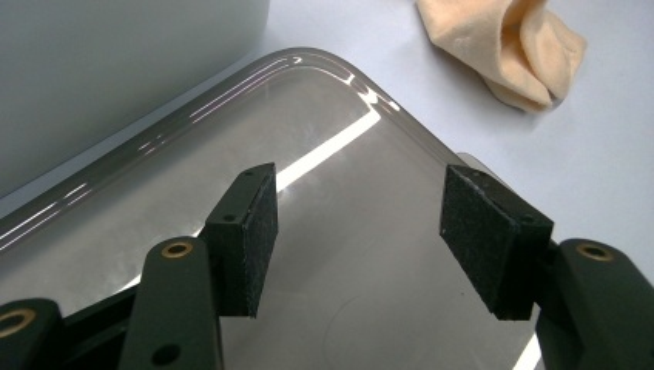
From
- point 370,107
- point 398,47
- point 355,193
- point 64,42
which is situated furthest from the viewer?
point 398,47

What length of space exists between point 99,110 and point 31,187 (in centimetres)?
3.9

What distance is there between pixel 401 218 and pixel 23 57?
13.3 cm

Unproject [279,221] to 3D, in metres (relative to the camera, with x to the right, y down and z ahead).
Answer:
(-0.018, 0.015, 0.133)

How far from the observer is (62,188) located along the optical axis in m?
0.12

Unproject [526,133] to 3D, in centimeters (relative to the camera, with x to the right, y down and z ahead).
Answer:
(10.5, -2.7, 17.3)

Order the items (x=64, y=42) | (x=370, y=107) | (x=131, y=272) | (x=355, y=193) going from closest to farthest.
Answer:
(x=64, y=42)
(x=131, y=272)
(x=355, y=193)
(x=370, y=107)

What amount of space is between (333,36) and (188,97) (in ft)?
0.27

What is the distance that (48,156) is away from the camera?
0.395 ft

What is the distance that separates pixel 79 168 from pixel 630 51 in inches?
12.45

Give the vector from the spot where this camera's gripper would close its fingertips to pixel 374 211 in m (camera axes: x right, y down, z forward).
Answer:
(0.010, 0.005, 0.028)

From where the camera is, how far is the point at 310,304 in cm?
12.2

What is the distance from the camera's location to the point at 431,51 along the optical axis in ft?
0.61

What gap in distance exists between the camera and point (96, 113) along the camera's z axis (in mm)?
121

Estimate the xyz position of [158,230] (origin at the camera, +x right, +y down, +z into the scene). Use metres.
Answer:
(-0.062, 0.017, 0.124)

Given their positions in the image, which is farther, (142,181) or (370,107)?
(370,107)

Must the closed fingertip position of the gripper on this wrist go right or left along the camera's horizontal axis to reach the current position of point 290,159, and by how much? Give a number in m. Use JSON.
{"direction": "left", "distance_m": 0.026}

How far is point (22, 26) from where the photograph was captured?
0.08 meters

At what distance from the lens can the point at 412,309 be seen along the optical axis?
127 millimetres

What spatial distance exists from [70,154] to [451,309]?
15.9cm

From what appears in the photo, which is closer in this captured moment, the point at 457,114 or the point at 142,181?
the point at 142,181

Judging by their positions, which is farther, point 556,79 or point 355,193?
point 556,79

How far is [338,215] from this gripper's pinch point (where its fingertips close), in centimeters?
2.7

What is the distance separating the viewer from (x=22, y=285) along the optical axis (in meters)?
0.11

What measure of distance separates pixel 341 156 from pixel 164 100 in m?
0.08

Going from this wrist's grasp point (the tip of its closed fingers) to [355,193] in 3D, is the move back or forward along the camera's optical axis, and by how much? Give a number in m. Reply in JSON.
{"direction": "forward", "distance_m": 0.031}

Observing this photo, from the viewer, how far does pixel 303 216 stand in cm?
13.5
